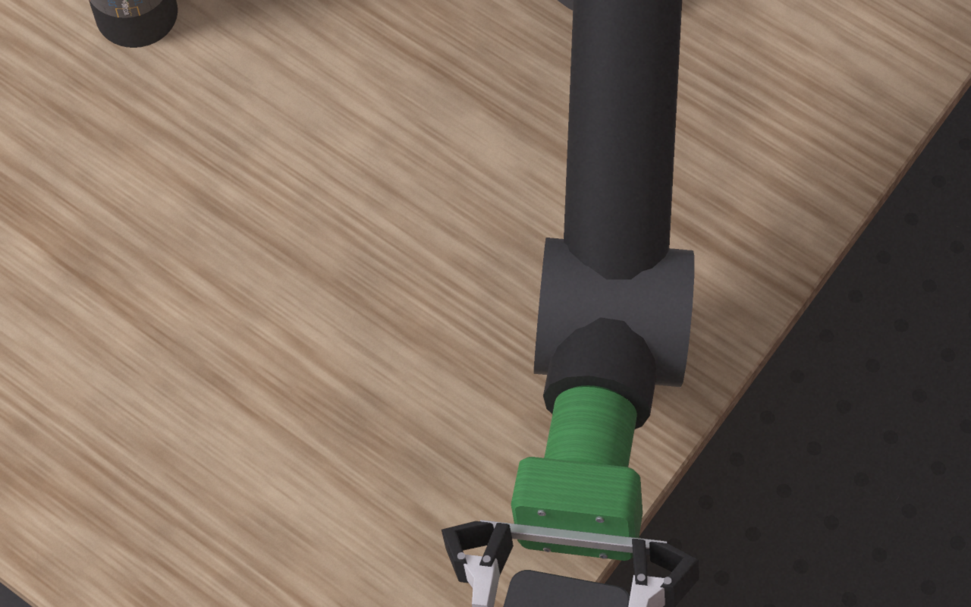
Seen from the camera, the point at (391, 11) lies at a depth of 1.47 m.
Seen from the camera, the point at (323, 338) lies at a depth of 1.36 m.
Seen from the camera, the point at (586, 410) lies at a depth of 1.20 m.
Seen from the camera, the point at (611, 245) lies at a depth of 1.23 m.
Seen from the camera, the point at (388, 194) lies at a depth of 1.40 m.
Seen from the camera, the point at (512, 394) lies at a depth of 1.34 m.
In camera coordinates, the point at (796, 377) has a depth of 2.02 m.
